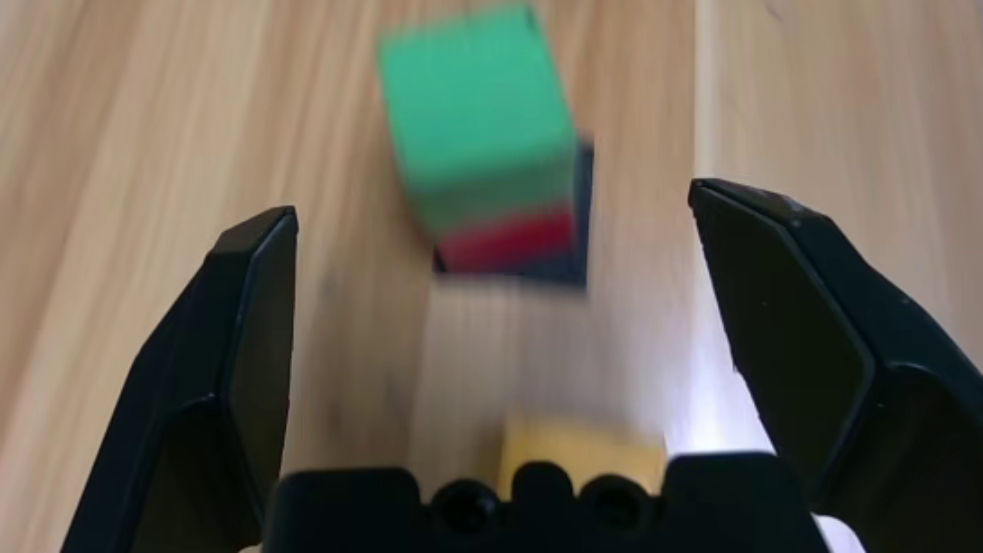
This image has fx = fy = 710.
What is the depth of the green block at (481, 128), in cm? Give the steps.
Real span ~ 5.5 cm
Edge pixels: (454, 20), (504, 219)
Span in pixels = sqrt((504 - 454)**2 + (219 - 20)**2) = 205 px
Depth = focal length * real span / span in pixels = 710 * 5.5 / 205 = 19.0 cm
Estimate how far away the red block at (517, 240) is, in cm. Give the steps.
Real span ~ 4.1 cm
Edge pixels: (443, 261), (573, 225)
Span in pixels = sqrt((573 - 443)**2 + (261 - 225)**2) = 135 px
Depth = focal length * real span / span in pixels = 710 * 4.1 / 135 = 21.6 cm
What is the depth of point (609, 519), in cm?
6.0
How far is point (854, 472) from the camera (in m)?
0.083
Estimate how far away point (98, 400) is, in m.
0.236
